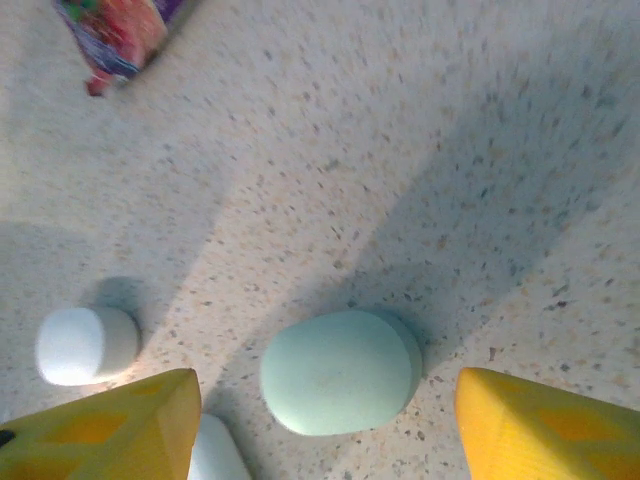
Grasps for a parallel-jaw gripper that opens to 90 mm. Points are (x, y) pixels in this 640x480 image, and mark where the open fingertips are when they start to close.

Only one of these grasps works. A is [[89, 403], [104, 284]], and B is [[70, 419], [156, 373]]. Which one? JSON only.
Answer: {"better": "A", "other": "slips"}

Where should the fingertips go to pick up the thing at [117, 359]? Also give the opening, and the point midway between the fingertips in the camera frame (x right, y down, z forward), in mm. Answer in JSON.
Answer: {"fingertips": [[98, 401], [103, 288]], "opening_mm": 62, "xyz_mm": [-125, 56, 220]}

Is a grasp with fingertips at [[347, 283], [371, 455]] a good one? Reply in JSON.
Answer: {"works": true}

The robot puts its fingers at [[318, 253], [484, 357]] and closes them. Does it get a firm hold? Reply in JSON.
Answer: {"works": false, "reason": "slips"}

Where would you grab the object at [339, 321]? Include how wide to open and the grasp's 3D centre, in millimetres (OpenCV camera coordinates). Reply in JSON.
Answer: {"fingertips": [[342, 285], [360, 455]], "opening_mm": 64, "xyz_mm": [11, 48, 151]}

